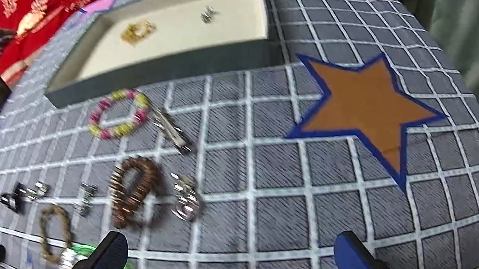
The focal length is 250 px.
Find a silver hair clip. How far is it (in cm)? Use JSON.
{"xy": [186, 207], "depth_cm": 17.5}
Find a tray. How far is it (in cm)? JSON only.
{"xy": [208, 51], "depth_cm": 21.0}
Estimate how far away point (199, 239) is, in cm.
16.2
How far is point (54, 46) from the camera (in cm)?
42.7
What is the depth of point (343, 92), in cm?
19.9
